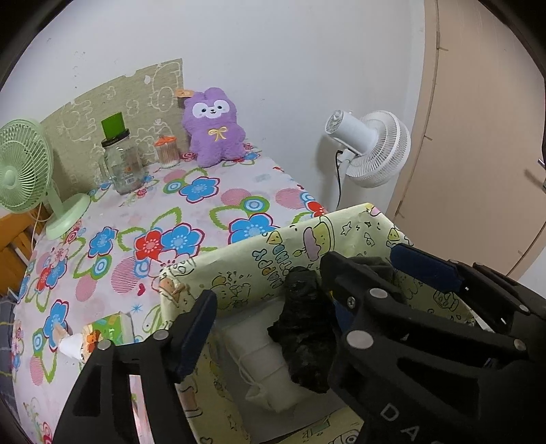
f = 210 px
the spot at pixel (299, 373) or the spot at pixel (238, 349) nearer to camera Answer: the spot at pixel (299, 373)
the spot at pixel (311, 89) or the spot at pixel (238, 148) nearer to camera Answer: the spot at pixel (238, 148)
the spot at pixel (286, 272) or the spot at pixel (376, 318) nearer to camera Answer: the spot at pixel (376, 318)
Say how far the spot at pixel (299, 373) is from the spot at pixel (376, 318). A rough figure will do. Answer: around 91 millimetres
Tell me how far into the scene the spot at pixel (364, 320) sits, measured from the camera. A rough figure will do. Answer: around 62 millimetres
